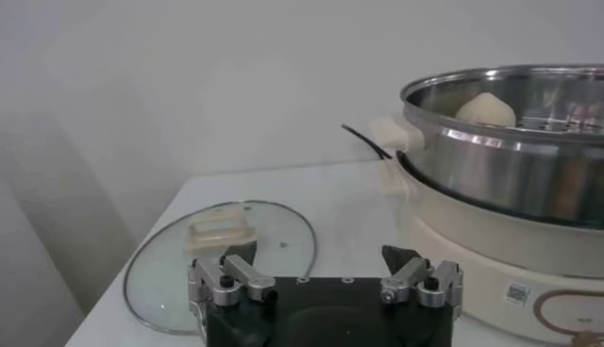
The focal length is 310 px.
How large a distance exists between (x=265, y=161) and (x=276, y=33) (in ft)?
0.893

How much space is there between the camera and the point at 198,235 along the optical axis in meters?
0.466

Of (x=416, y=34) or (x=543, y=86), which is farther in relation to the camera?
(x=416, y=34)

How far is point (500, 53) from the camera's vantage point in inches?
23.84

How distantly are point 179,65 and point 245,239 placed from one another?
37.7 centimetres

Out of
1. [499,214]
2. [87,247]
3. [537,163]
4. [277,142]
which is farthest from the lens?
[87,247]

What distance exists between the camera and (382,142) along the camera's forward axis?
0.311 m

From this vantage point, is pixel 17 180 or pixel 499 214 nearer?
pixel 499 214

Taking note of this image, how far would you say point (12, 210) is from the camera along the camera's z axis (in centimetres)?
64.7

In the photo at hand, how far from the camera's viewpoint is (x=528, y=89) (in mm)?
424

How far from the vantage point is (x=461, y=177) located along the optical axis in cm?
27.0

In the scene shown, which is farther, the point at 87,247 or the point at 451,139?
the point at 87,247

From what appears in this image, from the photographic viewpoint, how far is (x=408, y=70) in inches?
24.43

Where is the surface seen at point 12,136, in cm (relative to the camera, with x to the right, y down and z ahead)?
(-62.8, -8.3, 66.4)

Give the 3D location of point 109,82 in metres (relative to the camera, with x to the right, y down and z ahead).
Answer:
(-0.392, -0.185, 0.620)

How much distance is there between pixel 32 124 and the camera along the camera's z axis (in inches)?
25.77

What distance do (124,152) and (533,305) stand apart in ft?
2.480

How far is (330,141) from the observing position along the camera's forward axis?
27.33 inches

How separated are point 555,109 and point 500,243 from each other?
267 mm

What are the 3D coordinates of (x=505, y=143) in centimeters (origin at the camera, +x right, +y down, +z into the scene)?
(15.3, -2.3, 23.3)

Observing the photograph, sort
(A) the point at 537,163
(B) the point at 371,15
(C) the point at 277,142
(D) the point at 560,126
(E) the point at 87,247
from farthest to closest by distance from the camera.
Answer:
(E) the point at 87,247 → (C) the point at 277,142 → (B) the point at 371,15 → (D) the point at 560,126 → (A) the point at 537,163

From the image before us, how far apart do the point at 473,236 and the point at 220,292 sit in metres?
0.243
